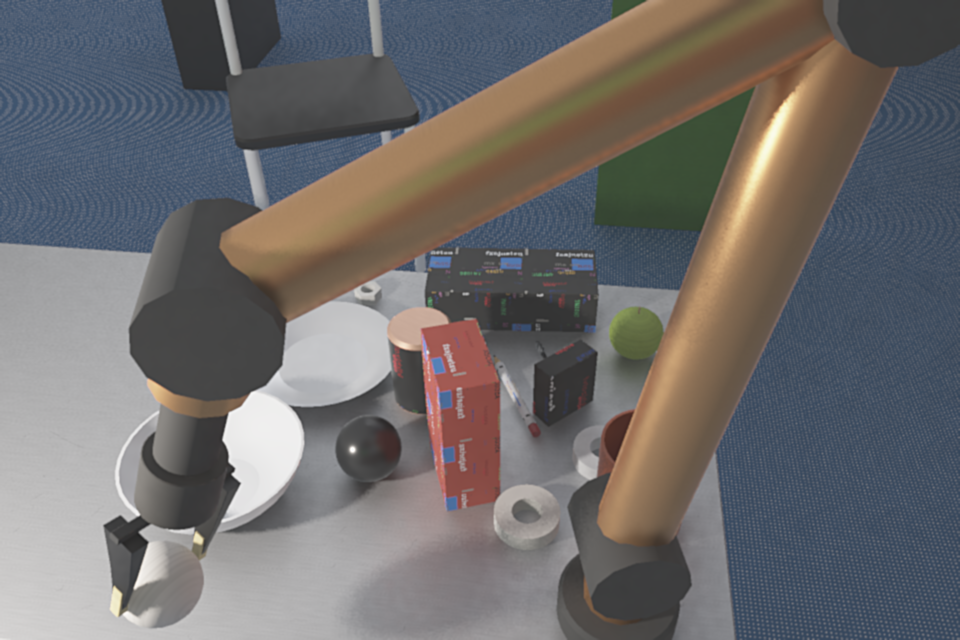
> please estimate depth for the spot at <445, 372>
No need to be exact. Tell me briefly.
Roughly 78 cm from the viewpoint.
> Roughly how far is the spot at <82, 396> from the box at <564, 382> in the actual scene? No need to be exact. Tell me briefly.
Roughly 59 cm in a straight line.
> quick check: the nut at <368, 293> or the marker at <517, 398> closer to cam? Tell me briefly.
The marker is closest.
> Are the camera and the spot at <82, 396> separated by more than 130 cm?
No
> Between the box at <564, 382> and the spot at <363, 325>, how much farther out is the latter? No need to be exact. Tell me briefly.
The gap is 16 cm.
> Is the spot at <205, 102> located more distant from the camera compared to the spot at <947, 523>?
Yes
